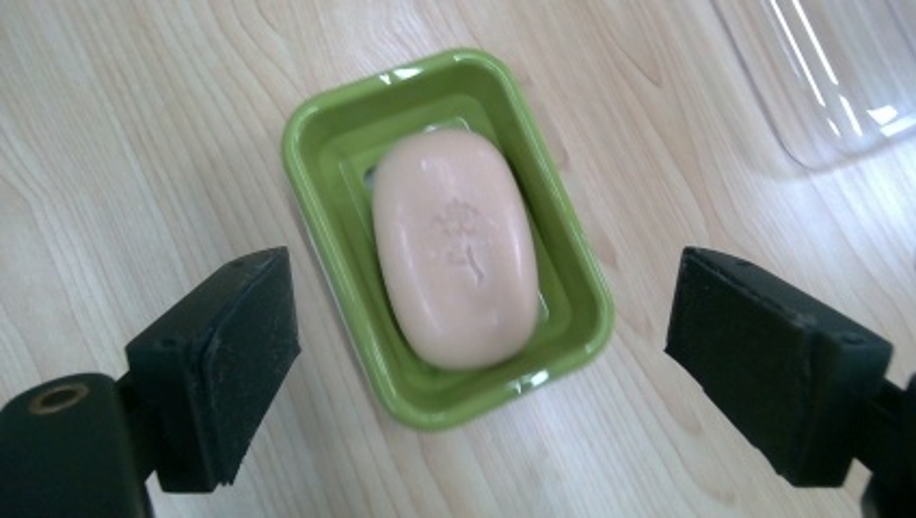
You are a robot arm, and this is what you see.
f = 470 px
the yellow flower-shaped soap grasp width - Not visible
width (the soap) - 55 mm
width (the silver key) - Not found
